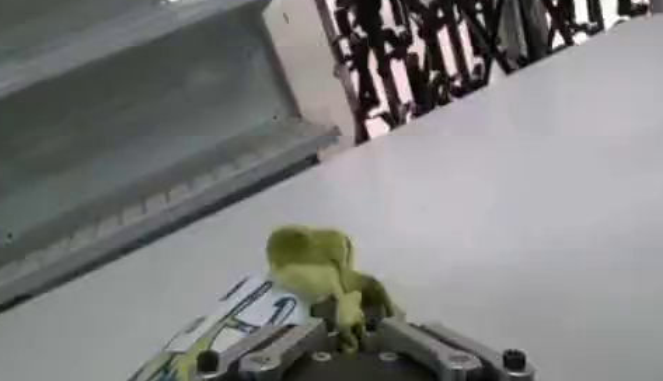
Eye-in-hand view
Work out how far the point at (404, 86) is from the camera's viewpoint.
Approx. 1272 millimeters.
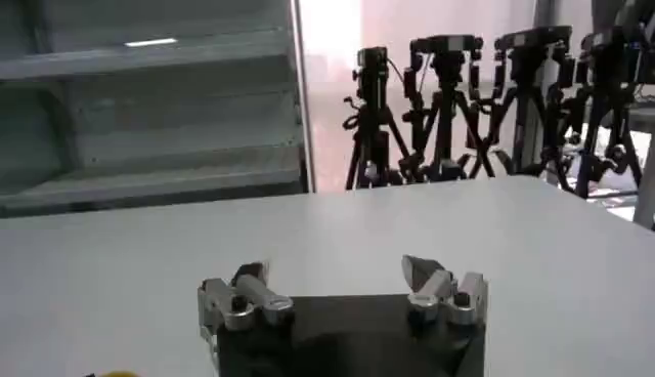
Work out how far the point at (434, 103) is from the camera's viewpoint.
Approx. 1150 millimeters.
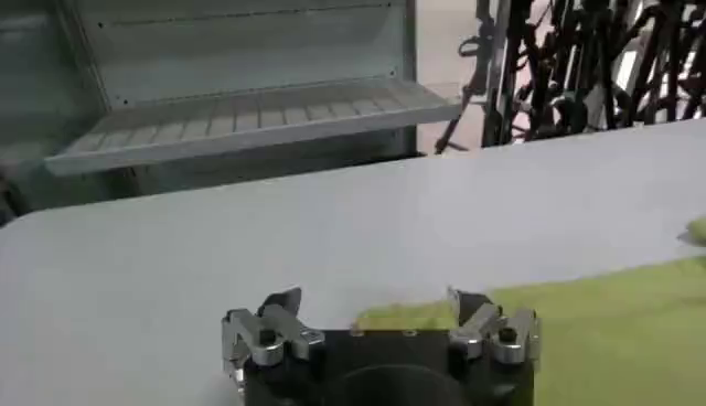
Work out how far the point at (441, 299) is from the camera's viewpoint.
Approx. 252 millimeters.
